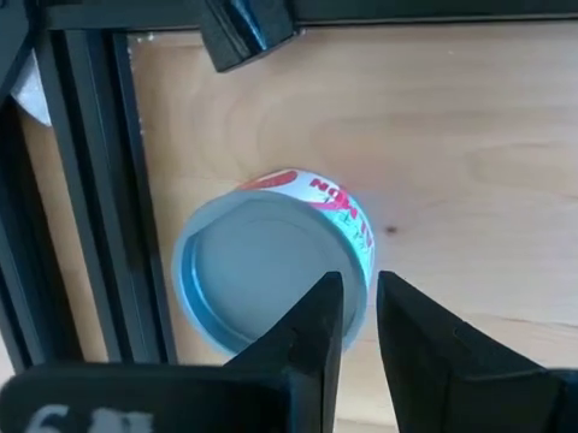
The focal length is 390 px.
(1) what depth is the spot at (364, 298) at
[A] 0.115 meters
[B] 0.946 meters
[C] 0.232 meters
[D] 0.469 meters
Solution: A
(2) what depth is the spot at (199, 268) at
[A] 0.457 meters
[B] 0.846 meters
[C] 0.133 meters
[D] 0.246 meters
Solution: C
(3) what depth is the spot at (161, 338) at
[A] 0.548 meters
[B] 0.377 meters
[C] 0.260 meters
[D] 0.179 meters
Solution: D
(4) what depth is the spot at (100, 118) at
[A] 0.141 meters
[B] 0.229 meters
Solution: A
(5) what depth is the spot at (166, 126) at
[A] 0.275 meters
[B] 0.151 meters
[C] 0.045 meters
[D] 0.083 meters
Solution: B
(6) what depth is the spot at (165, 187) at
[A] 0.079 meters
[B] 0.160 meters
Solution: B
